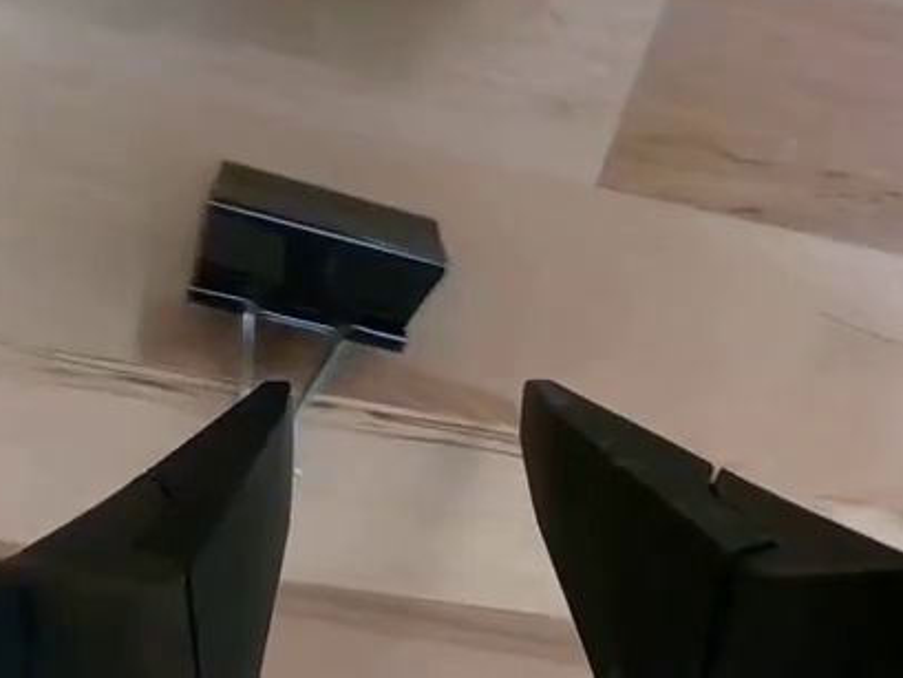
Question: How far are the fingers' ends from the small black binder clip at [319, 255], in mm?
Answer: 28 mm, roughly.

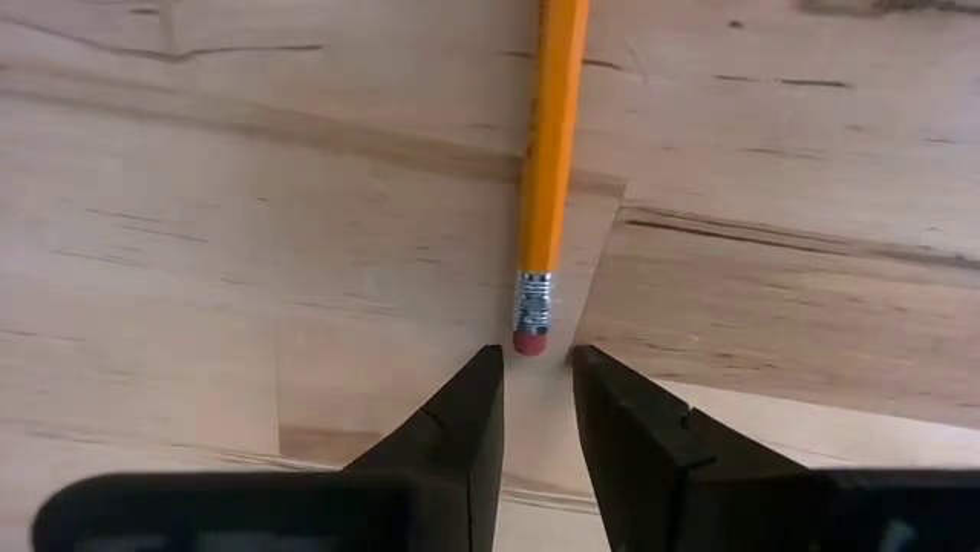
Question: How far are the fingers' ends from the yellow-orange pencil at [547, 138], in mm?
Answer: 50 mm, roughly.

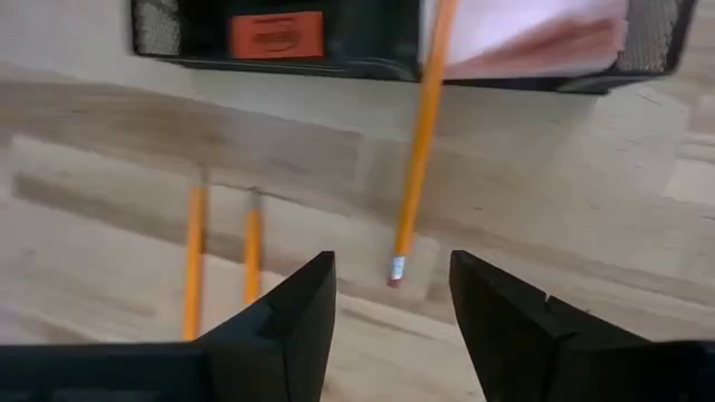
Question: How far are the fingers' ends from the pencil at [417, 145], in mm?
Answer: 83 mm, roughly.

